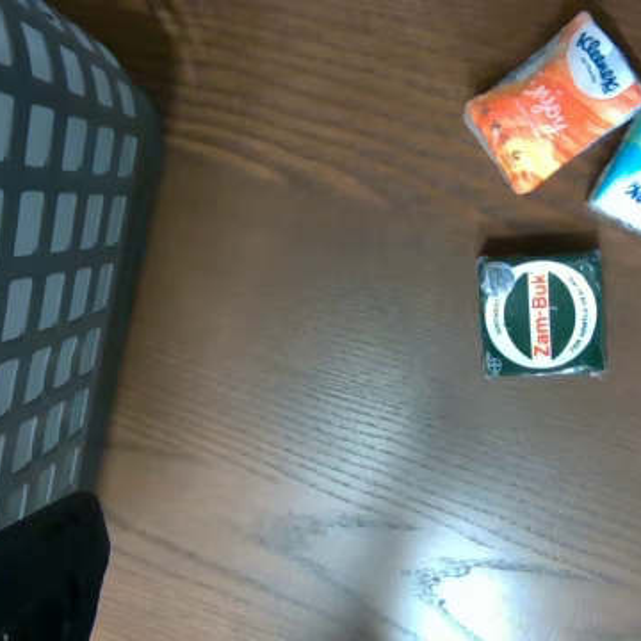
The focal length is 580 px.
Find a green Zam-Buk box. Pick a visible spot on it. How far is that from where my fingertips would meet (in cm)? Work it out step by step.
Where the fingertips would meet: pixel (373, 525), depth ≈ 9.5 cm
Green Zam-Buk box: pixel (542, 292), depth ≈ 29.3 cm
Forward = object depth - fingertip depth = 29.3 - 9.5 = 19.8 cm
Right of the fingertips ≈ 8.3 cm
Down from the fingertips ≈ -4.8 cm
Distance = sqrt(forward^2 + right^2 + down^2) = sqrt(19.8^2 + 8.3^2 + (-4.8)^2) = 22.0 cm
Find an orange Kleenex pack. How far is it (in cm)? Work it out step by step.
Location: (574, 91)
Opposite edges: (490, 152), (622, 53)
Size in pixels = sqrt((622 - 490)^2 + (152 - 53)^2) = 165 px
Physical size ≈ 7.4 cm
Depth = focal length * physical size / size in pixels = 580 * 7.4 / 165 = 26.0 cm
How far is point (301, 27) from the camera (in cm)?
31.9
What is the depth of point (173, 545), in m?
0.381
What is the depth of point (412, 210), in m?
0.323
